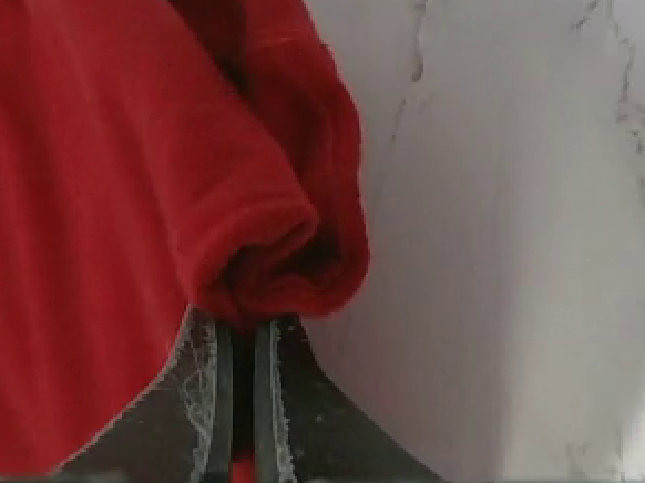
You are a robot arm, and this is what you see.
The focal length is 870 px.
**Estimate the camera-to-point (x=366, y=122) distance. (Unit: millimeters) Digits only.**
238

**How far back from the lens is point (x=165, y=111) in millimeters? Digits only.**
154

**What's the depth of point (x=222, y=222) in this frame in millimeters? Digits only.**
130

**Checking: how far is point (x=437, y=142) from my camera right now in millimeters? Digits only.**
227

